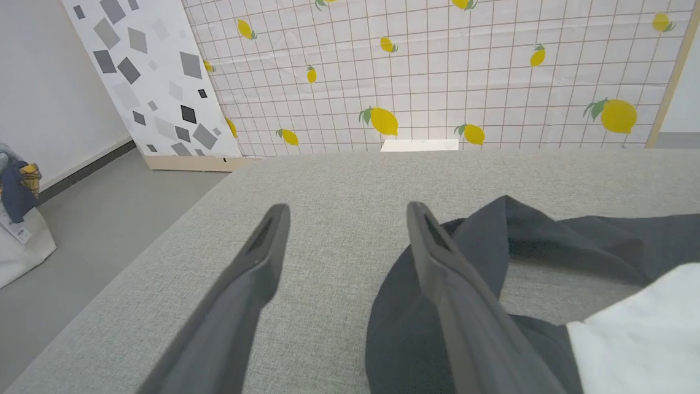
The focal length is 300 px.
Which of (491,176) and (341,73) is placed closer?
(491,176)

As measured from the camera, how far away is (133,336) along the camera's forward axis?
0.802 feet

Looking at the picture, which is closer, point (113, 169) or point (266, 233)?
point (266, 233)

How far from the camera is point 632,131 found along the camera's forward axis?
30.70 inches

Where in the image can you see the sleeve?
(532, 239)

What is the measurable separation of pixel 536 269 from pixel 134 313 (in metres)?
0.342

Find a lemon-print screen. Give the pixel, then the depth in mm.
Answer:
[439, 61], 813 mm

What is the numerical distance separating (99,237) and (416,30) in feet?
4.216

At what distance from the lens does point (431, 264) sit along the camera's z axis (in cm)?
9.0

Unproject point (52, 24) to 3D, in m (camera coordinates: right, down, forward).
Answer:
(-1.414, -0.820, 1.292)

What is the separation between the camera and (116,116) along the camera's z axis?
1.651 m

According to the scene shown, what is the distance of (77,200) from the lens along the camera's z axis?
134.3 centimetres

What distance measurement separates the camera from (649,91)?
71.9 centimetres

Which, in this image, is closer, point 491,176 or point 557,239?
point 557,239

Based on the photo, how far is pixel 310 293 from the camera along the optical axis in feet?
0.794

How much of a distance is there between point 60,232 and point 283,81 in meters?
1.103

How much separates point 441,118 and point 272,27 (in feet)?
1.871

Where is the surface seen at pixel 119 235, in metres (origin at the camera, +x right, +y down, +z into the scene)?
(-0.846, 0.141, 1.060)

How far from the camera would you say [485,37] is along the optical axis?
0.753m
